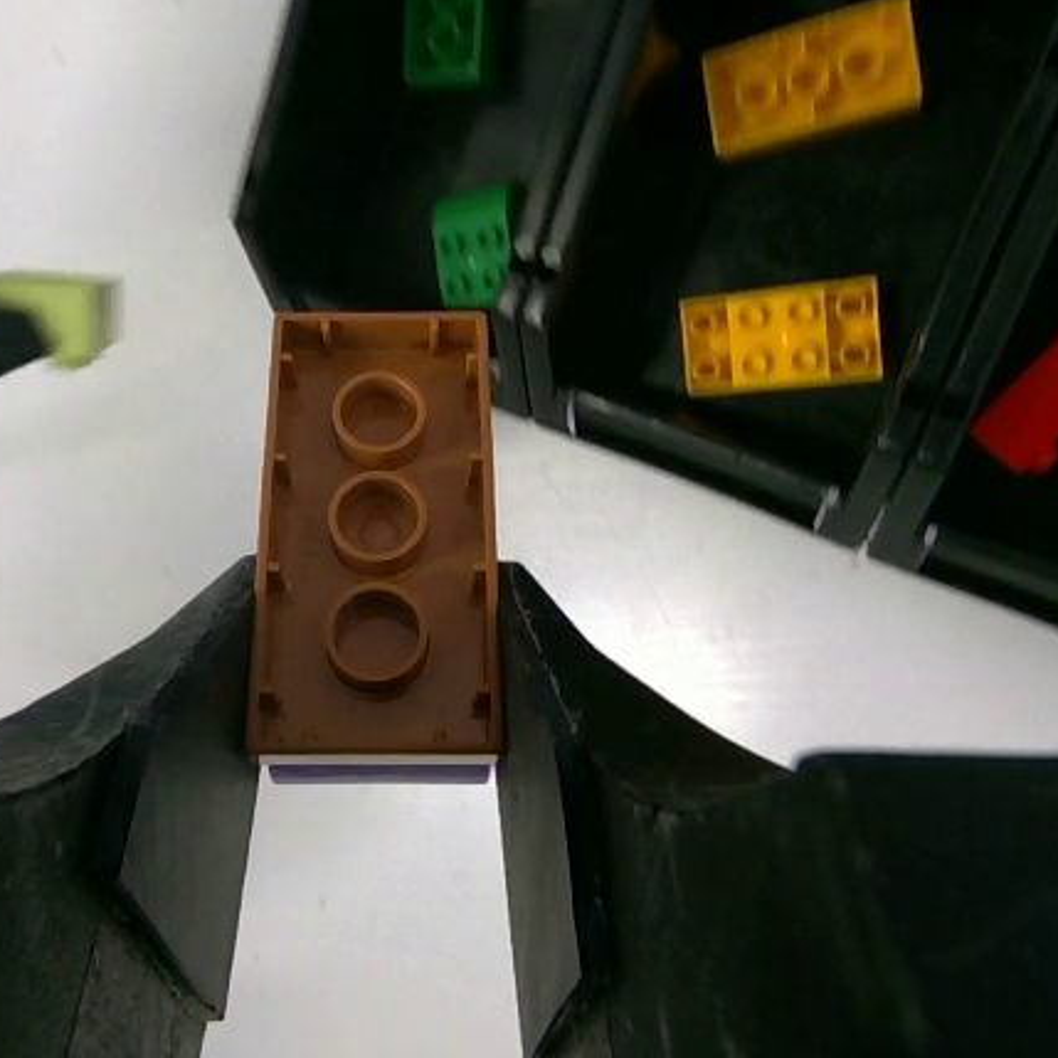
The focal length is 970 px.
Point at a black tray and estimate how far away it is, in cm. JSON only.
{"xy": [903, 200], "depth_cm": 32.1}
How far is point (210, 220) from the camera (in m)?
0.453
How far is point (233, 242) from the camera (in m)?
0.448
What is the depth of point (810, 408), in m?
0.332
